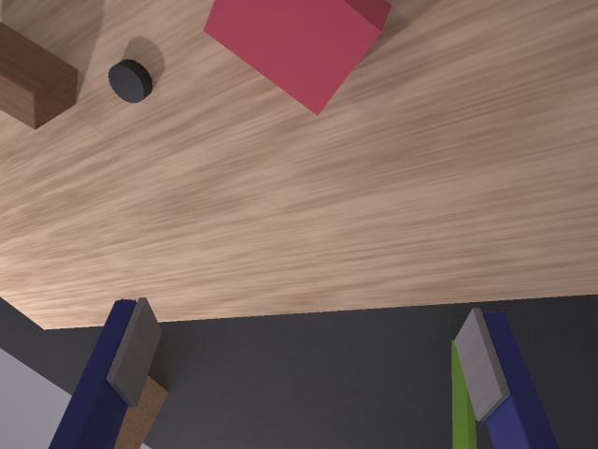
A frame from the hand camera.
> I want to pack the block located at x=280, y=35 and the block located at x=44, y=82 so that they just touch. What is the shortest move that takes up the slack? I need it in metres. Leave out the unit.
0.155
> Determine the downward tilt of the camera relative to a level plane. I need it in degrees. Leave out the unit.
45
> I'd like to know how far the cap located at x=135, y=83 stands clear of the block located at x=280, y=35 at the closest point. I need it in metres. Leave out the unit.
0.094
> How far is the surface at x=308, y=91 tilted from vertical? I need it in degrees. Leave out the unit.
90
